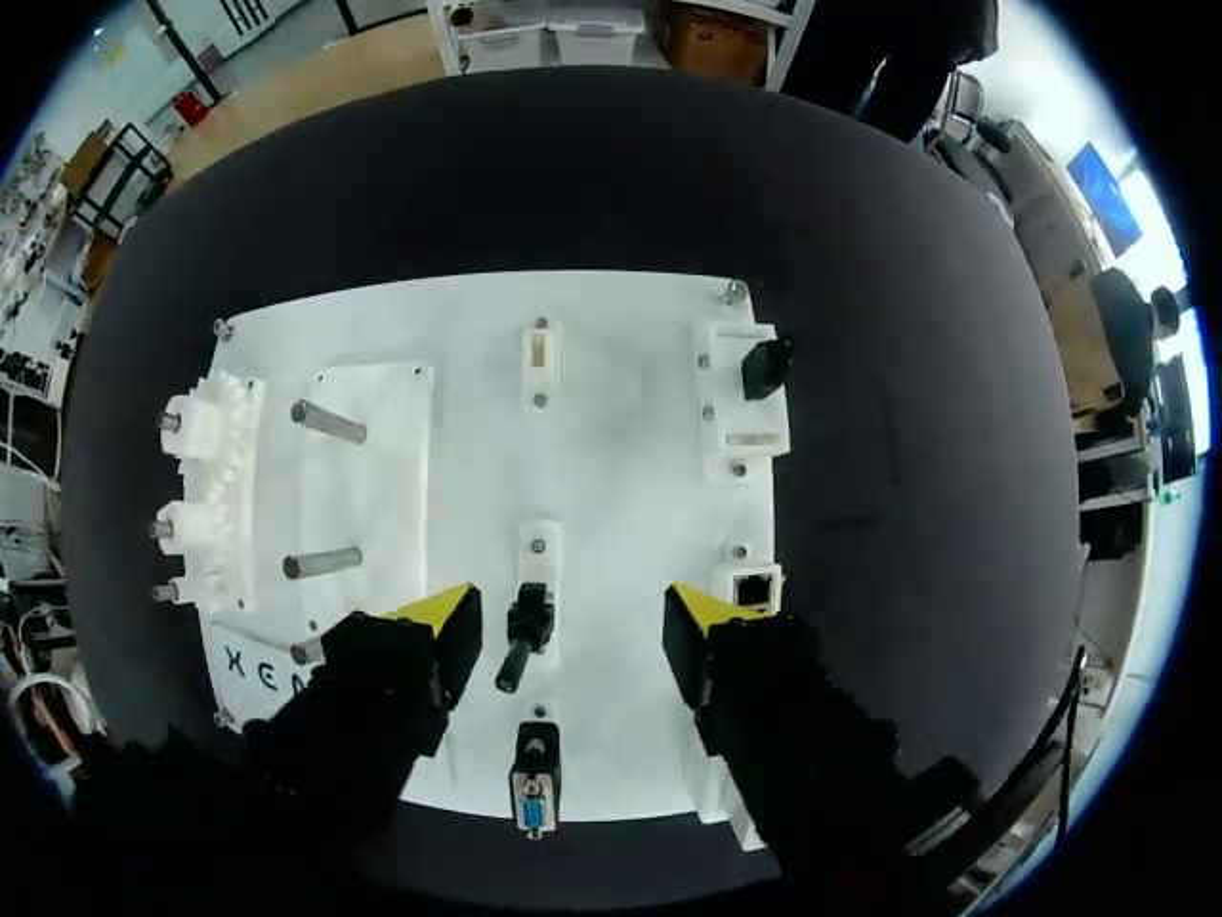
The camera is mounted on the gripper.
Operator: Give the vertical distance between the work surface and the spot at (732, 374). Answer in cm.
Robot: 2.8 cm
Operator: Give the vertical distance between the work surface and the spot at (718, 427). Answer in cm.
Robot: 2.7 cm
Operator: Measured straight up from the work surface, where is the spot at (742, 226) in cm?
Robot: 0.0 cm
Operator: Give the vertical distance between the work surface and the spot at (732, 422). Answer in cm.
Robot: 2.7 cm
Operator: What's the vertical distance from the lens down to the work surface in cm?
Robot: 16.0 cm
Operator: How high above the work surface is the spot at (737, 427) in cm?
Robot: 2.7 cm
